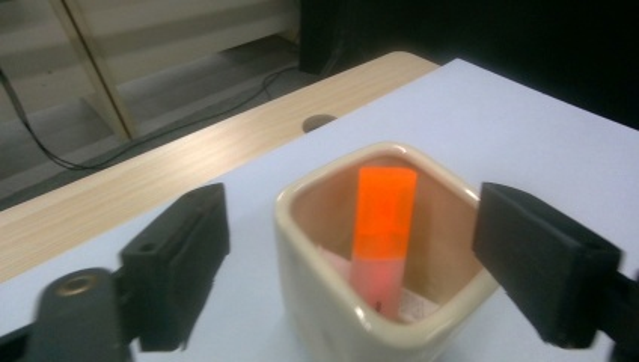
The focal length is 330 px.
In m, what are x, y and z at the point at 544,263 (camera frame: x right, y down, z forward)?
(0.048, 0.017, 0.069)

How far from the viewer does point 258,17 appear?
1559 millimetres

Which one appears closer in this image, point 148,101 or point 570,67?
point 570,67

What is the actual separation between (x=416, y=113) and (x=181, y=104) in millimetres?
1473

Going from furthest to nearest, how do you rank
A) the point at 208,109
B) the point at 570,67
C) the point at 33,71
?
the point at 208,109 → the point at 33,71 → the point at 570,67

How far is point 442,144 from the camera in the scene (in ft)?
1.109

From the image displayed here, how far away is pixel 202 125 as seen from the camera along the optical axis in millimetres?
1479

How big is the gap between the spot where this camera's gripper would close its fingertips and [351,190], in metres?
0.054

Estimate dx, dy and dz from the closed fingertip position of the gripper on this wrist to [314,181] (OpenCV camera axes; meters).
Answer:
(-0.012, -0.007, 0.031)

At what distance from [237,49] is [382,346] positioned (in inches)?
85.08

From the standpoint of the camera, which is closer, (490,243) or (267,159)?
(490,243)

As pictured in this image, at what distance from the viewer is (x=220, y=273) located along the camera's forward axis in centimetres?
22.8

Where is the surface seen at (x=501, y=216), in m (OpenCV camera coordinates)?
(0.047, 0.009, 0.084)

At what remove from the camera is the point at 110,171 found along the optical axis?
32.7 centimetres

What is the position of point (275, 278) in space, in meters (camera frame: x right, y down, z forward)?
(-0.031, 0.067, 0.227)

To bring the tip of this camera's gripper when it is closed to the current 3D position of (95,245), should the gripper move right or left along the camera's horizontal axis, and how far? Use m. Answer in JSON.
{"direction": "left", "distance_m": 0.176}

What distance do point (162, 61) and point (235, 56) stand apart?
2.235ft

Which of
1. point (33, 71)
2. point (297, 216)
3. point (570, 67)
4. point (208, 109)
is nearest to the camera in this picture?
point (297, 216)

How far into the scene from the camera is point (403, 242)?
0.142m

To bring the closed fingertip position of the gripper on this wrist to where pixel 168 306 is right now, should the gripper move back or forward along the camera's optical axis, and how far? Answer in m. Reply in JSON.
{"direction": "back", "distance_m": 0.051}

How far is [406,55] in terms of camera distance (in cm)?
53.7

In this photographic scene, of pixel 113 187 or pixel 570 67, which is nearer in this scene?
pixel 113 187

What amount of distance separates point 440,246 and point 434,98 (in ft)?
0.924

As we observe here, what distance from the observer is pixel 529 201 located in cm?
8.1

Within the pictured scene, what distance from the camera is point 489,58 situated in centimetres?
60.3

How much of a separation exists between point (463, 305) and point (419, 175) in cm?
7.0

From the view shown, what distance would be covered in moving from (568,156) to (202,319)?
0.368m
